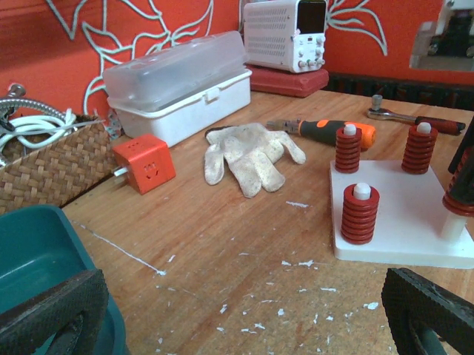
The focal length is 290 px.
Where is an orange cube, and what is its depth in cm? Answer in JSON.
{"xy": [144, 163], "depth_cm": 38.7}
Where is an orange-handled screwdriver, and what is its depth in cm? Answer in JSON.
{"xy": [326, 127], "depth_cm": 44.4}
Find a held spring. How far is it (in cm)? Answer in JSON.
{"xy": [460, 208], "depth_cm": 22.6}
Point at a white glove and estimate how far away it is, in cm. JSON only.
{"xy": [251, 154], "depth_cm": 40.9}
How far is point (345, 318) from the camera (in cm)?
22.9
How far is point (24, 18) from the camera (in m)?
0.458
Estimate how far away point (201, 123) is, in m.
0.549
